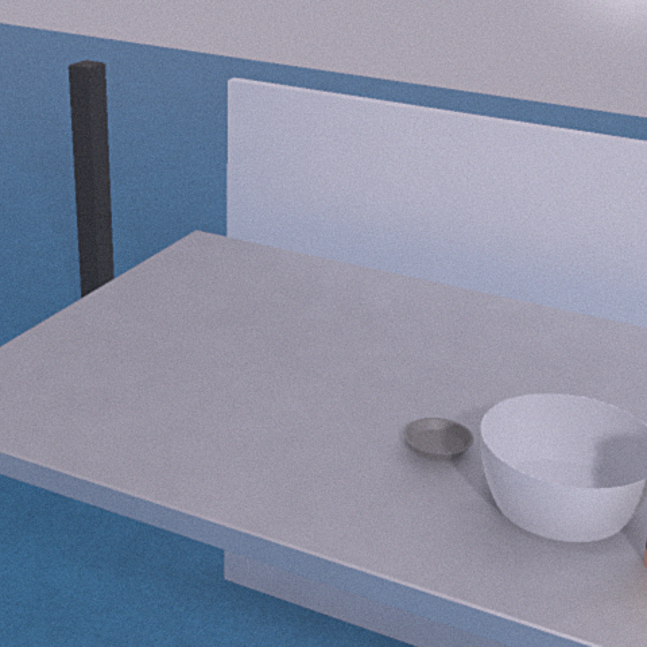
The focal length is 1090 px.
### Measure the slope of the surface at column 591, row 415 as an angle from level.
81°

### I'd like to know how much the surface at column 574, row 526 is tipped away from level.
69°

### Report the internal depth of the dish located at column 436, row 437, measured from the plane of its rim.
0.9 centimeters

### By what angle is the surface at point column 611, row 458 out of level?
69°

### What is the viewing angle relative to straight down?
64°

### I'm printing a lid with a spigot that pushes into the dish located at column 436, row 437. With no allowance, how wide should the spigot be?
6.4 centimeters

